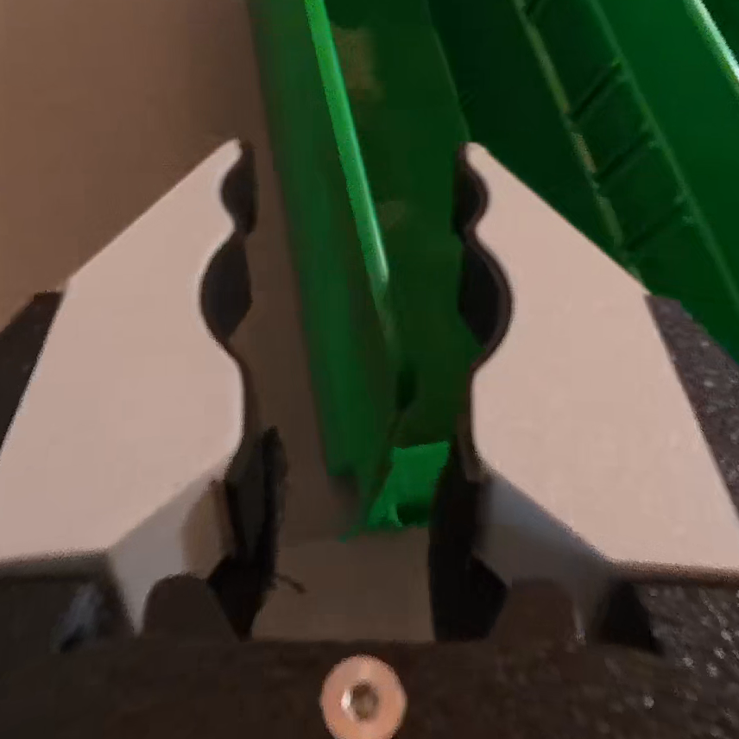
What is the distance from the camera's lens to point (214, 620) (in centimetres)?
6.3

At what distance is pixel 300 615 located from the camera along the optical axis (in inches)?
7.75

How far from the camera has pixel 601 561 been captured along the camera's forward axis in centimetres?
6.9

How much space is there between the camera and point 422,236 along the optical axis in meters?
0.240

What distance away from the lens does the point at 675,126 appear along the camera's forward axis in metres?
0.166

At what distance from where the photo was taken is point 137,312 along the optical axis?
9.0 centimetres

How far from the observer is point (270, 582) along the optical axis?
197mm

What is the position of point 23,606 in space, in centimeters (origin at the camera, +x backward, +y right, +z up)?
(-6.4, -3.0, -1.9)

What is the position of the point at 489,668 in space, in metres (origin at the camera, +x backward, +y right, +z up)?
(-0.058, 0.009, -0.021)

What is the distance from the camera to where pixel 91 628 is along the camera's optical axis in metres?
0.068

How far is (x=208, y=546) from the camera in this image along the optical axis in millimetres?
77
